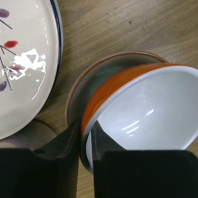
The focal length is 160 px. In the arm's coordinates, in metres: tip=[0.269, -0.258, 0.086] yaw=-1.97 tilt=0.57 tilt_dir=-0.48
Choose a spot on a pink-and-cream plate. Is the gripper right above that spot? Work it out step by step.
Pink-and-cream plate: pixel (5, 70)
Where the gripper would land: (86, 121)
Error right in the picture: about -0.077 m
Error up in the picture: about 0.044 m
Picture right, in the arm's axes = (cos(yaw), sin(yaw)) = (cos(-1.97), sin(-1.97)) = (-0.389, -0.921)
Picture up, in the arm's axes = (-sin(yaw), cos(yaw)) = (0.921, -0.389)
Move = error right * picture right + error up * picture up = -0.077 * (-0.389, -0.921) + 0.044 * (0.921, -0.389) = (0.070, 0.054) m
Goal = tip + move = (0.269, -0.258) + (0.070, 0.054) = (0.339, -0.204) m
Distance to move = sqrt(0.070^2 + 0.054^2) = 0.088 m
Lined up (within 0.02 m)? 0.088 >= 0.02, so no
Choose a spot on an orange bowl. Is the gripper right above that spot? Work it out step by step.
Orange bowl: pixel (154, 107)
Where the gripper would land: (86, 121)
Error right in the picture: about 0.070 m
Error up in the picture: about 0.007 m
Picture right, in the arm's axes = (cos(yaw), sin(yaw)) = (cos(-1.97), sin(-1.97)) = (-0.389, -0.921)
Picture up, in the arm's axes = (-sin(yaw), cos(yaw)) = (0.921, -0.389)
Move = error right * picture right + error up * picture up = 0.070 * (-0.389, -0.921) + 0.007 * (0.921, -0.389) = (-0.021, -0.067) m
Goal = tip + move = (0.269, -0.258) + (-0.021, -0.067) = (0.248, -0.325) m
Distance to move = sqrt((-0.021)^2 + (-0.067)^2) = 0.070 m
Lined up (within 0.02 m)? 0.070 >= 0.02, so no
